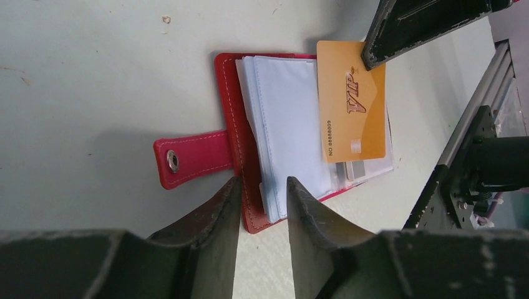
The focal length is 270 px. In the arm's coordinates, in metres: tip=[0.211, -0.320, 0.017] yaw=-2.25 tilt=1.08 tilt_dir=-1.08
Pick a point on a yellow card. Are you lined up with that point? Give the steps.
Yellow card: at (351, 87)
Spot straight below the gripper: (255, 181)
Gap right in the image ≈ 0.073 m
Gap up in the image ≈ 0.065 m
Image right, in the arm's axes = (cos(yaw), sin(yaw)) = (cos(-2.25), sin(-2.25)) = (-0.628, -0.778)
Image up, in the arm's axes = (-sin(yaw), cos(yaw)) = (0.778, -0.628)
Move = gap right × image right + gap up × image up = 0.073 × (-0.628, -0.778) + 0.065 × (0.778, -0.628) = (0.005, -0.098) m
Goal = tip + move = (0.211, -0.320) + (0.005, -0.098) = (0.216, -0.418) m
Distance to move = √(0.005² + (-0.098)²) = 0.098 m
Lined up (within 0.02 m)? 0.098 ≥ 0.02, so no
